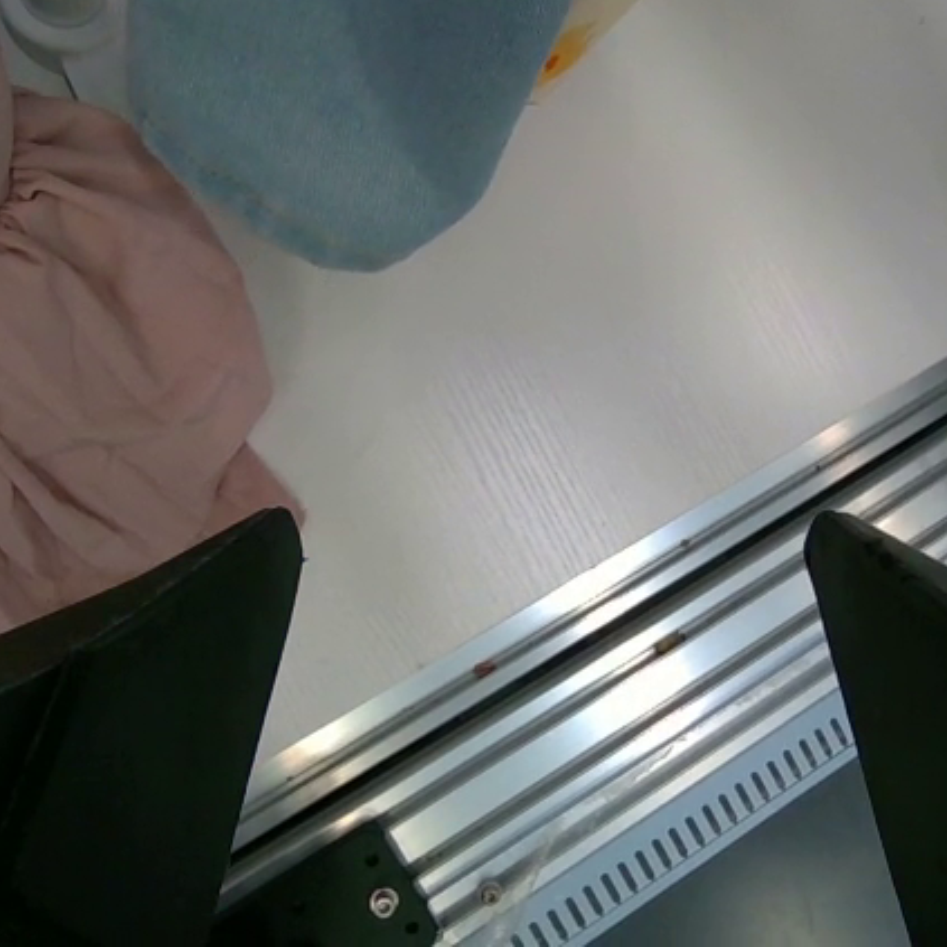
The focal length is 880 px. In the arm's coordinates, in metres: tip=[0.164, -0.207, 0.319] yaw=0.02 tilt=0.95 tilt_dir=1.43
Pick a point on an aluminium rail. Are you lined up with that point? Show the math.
Aluminium rail: at (748, 589)
Where the gripper would land if lowered vertically: (431, 494)
Offset right in the picture ≈ 0.177 m
Offset up in the picture ≈ -0.053 m
Picture right, in the arm's axes = (cos(yaw), sin(yaw)) = (cos(0.02), sin(0.02)) = (1.000, 0.020)
Picture up, in the arm's axes = (-sin(yaw), cos(yaw)) = (-0.020, 1.000)
Move = offset right × picture right + offset up × picture up = 0.177 × (1.000, 0.020) + (-0.053) × (-0.020, 1.000) = (0.178, -0.049) m
Target = tip + move = (0.164, -0.207) + (0.178, -0.049) = (0.342, -0.256) m
Length of the move = √(0.178² + (-0.049)²) = 0.185 m
Lined up (within 0.02 m)? 0.185 ≥ 0.02, so no
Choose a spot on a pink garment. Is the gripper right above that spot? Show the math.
Pink garment: at (10, 366)
Where the gripper would land if lowered vertically: (431, 494)
Offset right in the picture ≈ -0.151 m
Offset up in the picture ≈ 0.045 m
Picture right, in the arm's axes = (cos(yaw), sin(yaw)) = (cos(0.02), sin(0.02)) = (1.000, 0.020)
Picture up, in the arm's axes = (-sin(yaw), cos(yaw)) = (-0.020, 1.000)
Move = offset right × picture right + offset up × picture up = -0.151 × (1.000, 0.020) + 0.045 × (-0.020, 1.000) = (-0.152, 0.042) m
Target = tip + move = (0.164, -0.207) + (-0.152, 0.042) = (0.012, -0.165) m
Length of the move = √((-0.152)² + 0.042²) = 0.158 m
Lined up (within 0.02 m)? 0.158 ≥ 0.02, so no
